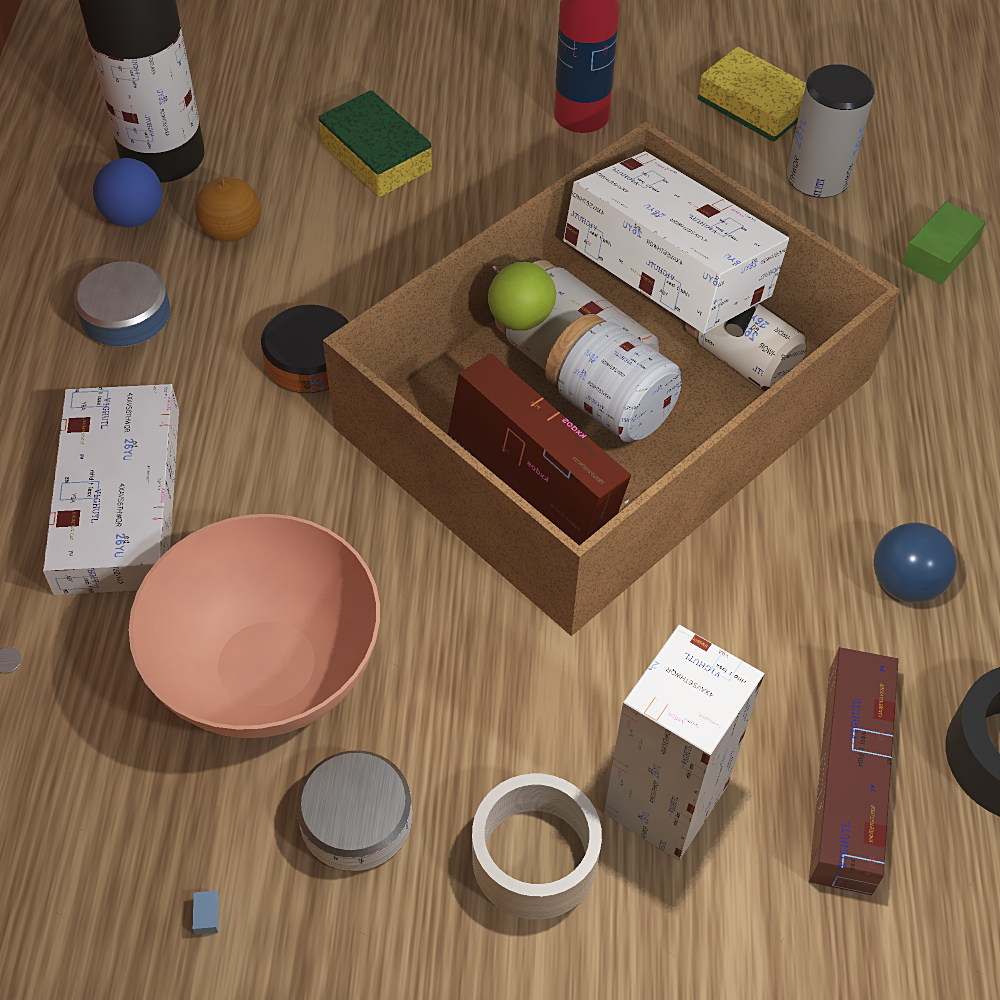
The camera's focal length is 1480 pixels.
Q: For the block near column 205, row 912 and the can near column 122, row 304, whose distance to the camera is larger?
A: can
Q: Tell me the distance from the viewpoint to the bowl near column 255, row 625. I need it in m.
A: 1.21
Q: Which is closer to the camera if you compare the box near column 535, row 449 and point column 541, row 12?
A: box near column 535, row 449
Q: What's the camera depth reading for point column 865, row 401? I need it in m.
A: 1.36
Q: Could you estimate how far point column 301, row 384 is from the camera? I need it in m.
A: 1.34
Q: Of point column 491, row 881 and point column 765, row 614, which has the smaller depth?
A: point column 491, row 881
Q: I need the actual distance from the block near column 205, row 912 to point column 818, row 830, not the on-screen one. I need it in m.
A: 0.45
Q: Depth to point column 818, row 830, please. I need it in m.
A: 1.09
